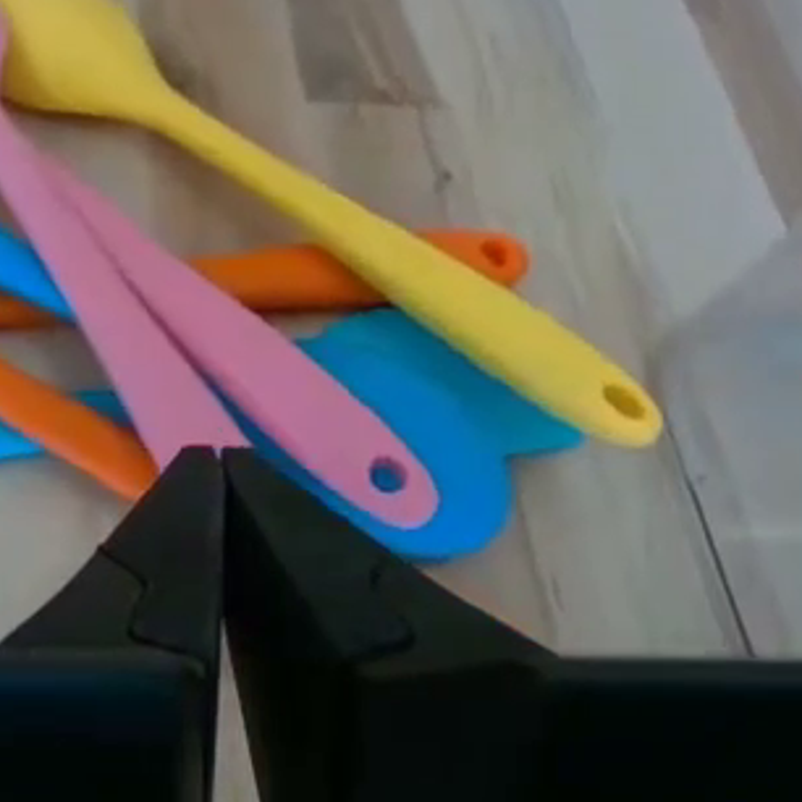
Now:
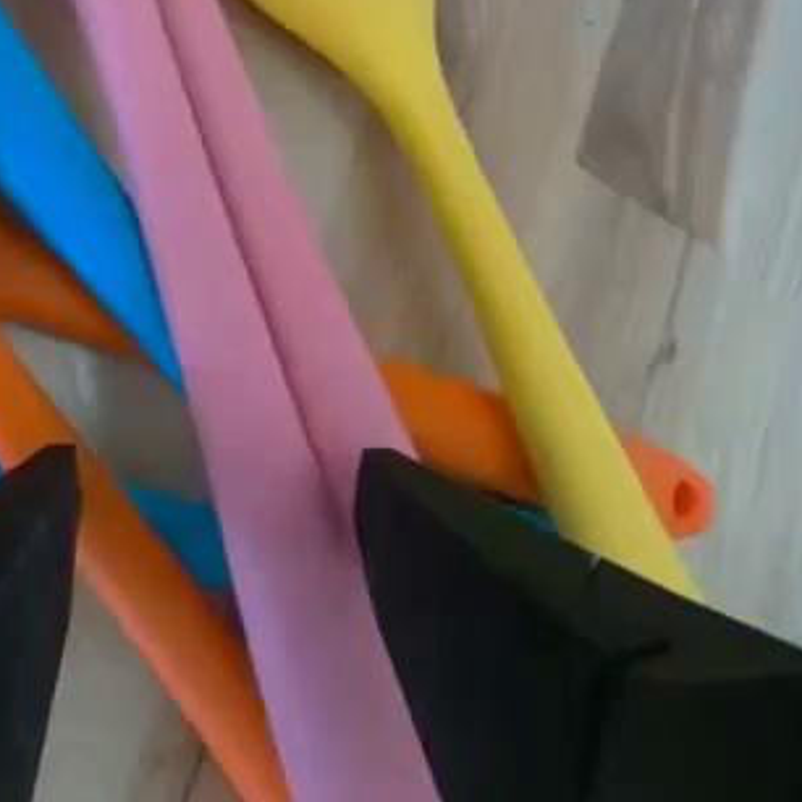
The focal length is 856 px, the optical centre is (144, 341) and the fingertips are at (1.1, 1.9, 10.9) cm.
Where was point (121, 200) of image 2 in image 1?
[16, 243]
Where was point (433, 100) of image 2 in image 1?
[183, 112]
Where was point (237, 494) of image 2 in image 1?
[130, 377]
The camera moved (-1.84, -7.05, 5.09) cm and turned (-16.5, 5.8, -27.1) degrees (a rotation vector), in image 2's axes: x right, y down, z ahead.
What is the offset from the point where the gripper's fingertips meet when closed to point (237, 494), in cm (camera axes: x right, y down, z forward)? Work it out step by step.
Match in image 1: (130, 377)
Lens distortion: small
Corrected for the turn = (130, 377) rotated by (16.5, -5.8, 27.1) degrees = (87, 103)
Shift in y = 103 - 494 = -391 px
Pixels from centre = 103 - 341 = -238 px
Depth = (focal length · move down - pixels from centre · move ahead) / shift = (856 · (-7.05) - (-238) · 5.09) / (-391) = (-6034.8 - (-1211.42)) / (-391) = -4823.38 / (-391) = 12.3 cm
Right of the camera = (x - centre x) · depth / focal length = (237 - 144) · 12.3 / 856 = 1.3 cm
Down from the camera = (y - centre y) · depth / focal length = (494 - 341) · 12.3 / 856 = 2.2 cm
Offset = (right, down, depth) - fingertips = (1.3, 2.2, 12.3) - (1.1, 1.9, 10.9) = (0.2, 0.3, 1.4) cm
If I closed now, would that point be between the fingertips? maybe
